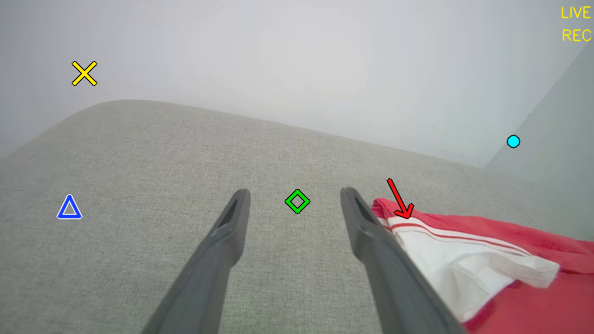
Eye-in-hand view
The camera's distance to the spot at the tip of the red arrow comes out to 23.1 centimetres.
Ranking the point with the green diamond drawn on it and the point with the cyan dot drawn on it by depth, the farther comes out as the point with the cyan dot drawn on it.
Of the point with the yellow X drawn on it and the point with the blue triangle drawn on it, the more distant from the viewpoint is the point with the yellow X drawn on it.
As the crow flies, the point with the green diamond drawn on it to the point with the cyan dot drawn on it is 78.9 centimetres.
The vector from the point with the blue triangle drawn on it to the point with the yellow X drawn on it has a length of 50.3 centimetres.
